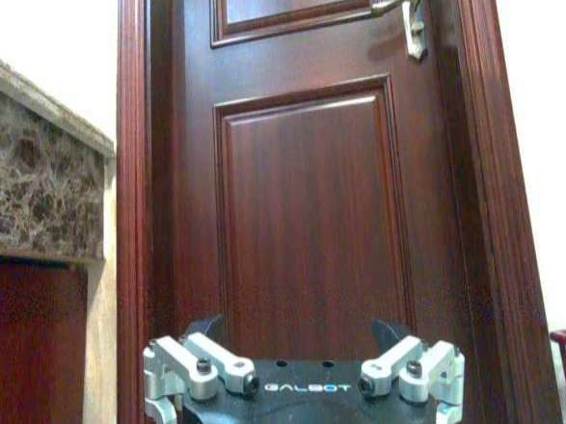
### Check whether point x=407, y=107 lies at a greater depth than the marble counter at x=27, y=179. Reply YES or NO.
YES

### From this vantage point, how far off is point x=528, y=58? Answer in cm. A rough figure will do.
around 66 cm

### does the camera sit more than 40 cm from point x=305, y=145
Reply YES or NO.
YES

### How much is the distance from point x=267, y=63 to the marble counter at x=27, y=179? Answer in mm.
around 572 mm

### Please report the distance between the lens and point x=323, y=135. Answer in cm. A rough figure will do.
around 81 cm

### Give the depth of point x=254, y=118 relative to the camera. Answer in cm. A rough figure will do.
around 84 cm

